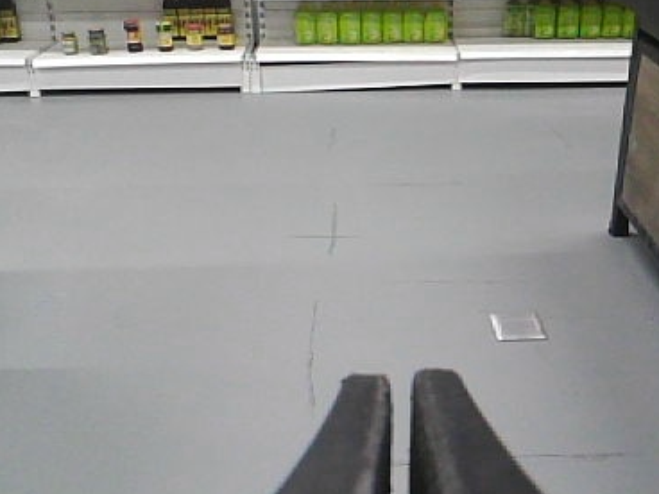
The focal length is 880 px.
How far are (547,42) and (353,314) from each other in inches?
93.72

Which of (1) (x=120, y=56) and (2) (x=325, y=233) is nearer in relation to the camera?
(2) (x=325, y=233)

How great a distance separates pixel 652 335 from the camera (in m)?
1.941

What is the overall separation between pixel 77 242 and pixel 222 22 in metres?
1.743

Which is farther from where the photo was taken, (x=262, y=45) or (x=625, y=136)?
(x=262, y=45)

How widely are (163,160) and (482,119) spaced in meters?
1.254

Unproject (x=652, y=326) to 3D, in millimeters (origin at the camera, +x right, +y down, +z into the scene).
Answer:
(733, 182, 1981)

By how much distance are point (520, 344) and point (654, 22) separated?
0.759 m

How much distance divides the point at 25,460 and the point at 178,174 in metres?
1.498

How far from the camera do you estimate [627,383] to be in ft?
5.827

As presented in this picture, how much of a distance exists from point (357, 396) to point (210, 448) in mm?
1609

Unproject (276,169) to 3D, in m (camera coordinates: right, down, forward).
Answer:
(-0.180, -0.265, 3.028)

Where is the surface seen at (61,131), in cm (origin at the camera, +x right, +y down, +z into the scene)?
(-102.5, -44.7, 349.6)

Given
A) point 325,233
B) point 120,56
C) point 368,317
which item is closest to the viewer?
point 368,317

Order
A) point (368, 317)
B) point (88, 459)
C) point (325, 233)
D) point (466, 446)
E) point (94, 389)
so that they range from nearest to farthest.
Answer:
point (466, 446) → point (88, 459) → point (94, 389) → point (368, 317) → point (325, 233)

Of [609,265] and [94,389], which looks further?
[609,265]

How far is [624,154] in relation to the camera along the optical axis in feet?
7.615

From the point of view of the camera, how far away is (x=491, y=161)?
303.9 centimetres

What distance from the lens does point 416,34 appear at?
13.114 feet

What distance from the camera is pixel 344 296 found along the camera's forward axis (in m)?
2.178

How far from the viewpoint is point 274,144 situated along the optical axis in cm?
328.7

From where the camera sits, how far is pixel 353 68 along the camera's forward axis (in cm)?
388.6

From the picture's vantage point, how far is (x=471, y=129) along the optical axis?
3.381 meters
